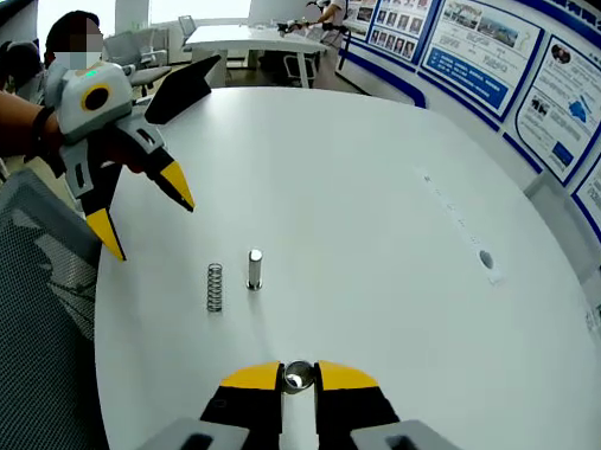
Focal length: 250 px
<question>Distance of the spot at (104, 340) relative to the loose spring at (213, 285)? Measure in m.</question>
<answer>approx 0.142 m</answer>
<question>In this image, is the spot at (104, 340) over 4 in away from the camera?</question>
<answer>yes</answer>
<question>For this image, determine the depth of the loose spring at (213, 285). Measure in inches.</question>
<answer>The loose spring at (213, 285) sits about 9.6 in away.</answer>
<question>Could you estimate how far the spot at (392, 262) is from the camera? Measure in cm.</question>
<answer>That's 31.7 cm.</answer>
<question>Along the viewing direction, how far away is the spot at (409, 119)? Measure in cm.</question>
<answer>Maybe 73.9 cm.</answer>
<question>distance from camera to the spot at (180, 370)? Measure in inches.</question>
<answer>The spot at (180, 370) sits about 7.3 in away.</answer>
